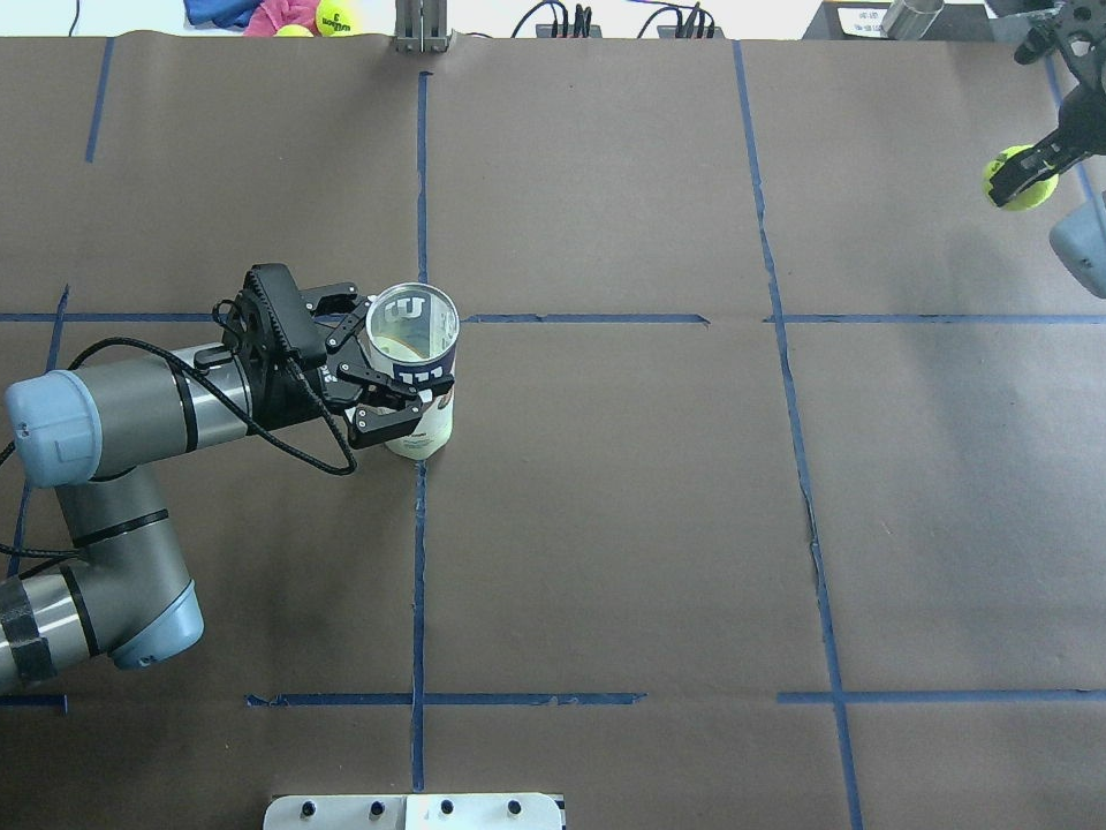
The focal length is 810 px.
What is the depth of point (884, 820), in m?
0.73
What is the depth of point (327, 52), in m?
1.03
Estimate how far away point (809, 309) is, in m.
0.90
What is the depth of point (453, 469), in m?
0.83
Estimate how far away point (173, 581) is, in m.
0.64
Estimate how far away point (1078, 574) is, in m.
0.80
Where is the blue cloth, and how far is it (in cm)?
(233, 13), 117.2 cm
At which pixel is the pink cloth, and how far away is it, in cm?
(270, 16), 115.9 cm
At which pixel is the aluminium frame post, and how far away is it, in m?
(421, 25), 0.990 m
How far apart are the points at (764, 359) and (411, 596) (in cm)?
46.3
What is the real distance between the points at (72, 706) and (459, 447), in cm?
44.5
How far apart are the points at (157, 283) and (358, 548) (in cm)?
38.1
